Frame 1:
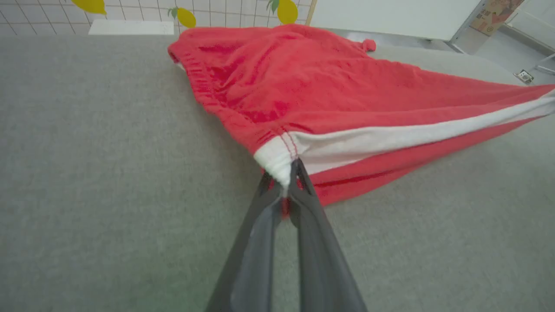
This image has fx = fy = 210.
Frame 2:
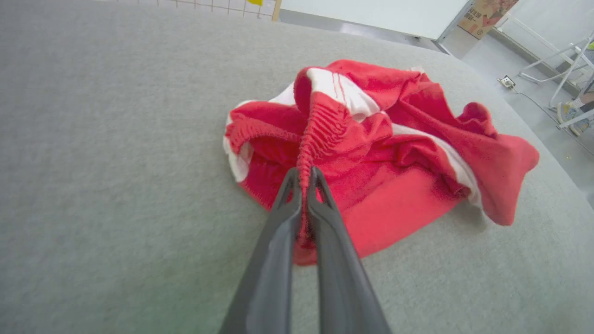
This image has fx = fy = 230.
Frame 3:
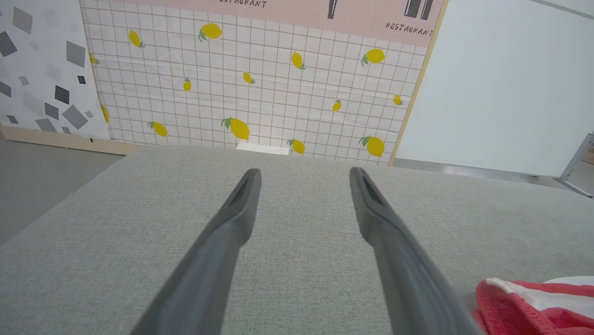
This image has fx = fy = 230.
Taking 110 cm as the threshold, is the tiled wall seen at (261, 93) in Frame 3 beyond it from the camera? no
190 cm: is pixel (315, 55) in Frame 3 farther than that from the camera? no
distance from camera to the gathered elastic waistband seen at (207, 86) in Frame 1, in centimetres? 17.0 cm
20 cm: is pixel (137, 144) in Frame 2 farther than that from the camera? no
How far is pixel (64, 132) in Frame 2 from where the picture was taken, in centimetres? 12.2 cm
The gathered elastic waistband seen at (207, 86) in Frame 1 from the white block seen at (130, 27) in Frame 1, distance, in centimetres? 63.7 cm
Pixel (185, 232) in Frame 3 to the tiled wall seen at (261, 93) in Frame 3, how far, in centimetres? 71.0 cm
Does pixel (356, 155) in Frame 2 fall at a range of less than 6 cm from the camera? no
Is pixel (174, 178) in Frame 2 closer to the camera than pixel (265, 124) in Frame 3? yes
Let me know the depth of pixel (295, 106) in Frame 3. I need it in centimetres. 90.2 cm
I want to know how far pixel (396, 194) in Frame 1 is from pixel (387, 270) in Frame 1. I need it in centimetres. 5.8 cm
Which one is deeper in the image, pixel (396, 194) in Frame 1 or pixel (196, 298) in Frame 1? pixel (396, 194) in Frame 1
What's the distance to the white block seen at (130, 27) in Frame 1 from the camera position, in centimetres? 59.5 cm
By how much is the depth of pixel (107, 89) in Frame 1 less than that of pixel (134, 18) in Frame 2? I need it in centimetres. 2.9 cm
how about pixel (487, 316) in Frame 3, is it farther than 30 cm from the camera no
